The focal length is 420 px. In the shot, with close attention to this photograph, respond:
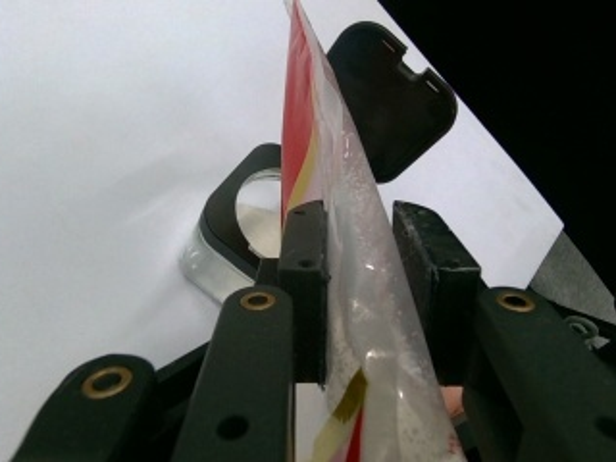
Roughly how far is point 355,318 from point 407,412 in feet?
0.06

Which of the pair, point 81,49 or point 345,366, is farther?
point 81,49

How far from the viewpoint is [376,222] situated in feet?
0.30

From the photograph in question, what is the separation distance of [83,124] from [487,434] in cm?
30.1

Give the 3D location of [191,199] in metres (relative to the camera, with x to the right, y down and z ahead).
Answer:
(-0.082, -0.023, 0.299)

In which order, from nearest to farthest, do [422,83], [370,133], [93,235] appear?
1. [422,83]
2. [370,133]
3. [93,235]

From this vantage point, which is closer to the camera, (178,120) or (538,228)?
(178,120)

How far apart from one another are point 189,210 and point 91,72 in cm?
12.3

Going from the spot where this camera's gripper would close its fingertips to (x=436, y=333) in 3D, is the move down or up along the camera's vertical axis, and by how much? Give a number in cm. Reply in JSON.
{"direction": "down", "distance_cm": 1.9}

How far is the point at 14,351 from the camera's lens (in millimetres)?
225

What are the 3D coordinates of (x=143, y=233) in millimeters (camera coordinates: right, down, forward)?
(-107, 2, 276)

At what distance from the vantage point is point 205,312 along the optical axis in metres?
0.28

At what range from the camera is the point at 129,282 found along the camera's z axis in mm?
262

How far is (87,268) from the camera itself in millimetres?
254

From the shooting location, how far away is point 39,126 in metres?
0.27

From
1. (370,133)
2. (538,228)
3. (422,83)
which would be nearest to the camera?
(422,83)

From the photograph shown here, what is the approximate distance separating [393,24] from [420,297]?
1.547 feet

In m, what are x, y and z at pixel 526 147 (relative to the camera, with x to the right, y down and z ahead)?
(0.488, -0.187, 0.916)

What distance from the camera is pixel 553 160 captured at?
2.967 ft

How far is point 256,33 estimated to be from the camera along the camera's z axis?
38.1 cm

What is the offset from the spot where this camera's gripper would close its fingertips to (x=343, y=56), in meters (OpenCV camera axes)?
(0.006, -0.090, 0.099)

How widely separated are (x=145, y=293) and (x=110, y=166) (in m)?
0.09

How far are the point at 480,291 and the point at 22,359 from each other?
243mm

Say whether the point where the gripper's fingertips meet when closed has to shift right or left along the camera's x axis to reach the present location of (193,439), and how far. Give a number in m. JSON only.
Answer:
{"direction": "left", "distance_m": 0.026}

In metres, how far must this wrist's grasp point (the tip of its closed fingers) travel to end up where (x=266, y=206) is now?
0.21

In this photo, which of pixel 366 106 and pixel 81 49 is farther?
pixel 81 49

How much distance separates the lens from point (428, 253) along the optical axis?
0.09 metres
